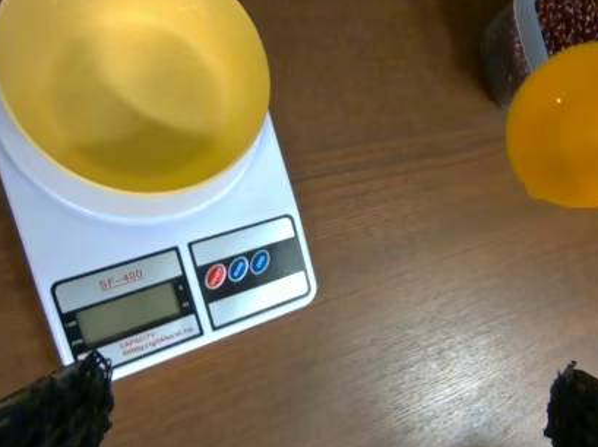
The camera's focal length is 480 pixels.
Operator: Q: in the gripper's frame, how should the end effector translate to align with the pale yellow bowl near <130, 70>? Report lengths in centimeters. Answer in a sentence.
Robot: I'd say 11.2 cm left and 3.4 cm up.
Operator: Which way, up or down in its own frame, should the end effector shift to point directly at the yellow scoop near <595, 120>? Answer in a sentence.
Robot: Move the gripper up.
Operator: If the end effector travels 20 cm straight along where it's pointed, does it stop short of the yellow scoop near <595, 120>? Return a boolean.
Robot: false
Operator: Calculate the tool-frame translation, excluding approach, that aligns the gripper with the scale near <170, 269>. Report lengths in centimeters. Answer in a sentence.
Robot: It's 9.8 cm left and 7.3 cm down.
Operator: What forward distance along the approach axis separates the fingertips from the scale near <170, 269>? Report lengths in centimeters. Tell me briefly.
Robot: 16.5 cm more.
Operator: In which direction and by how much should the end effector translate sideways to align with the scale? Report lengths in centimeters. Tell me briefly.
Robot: Estimate: 9.8 cm left.
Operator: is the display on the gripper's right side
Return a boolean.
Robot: false
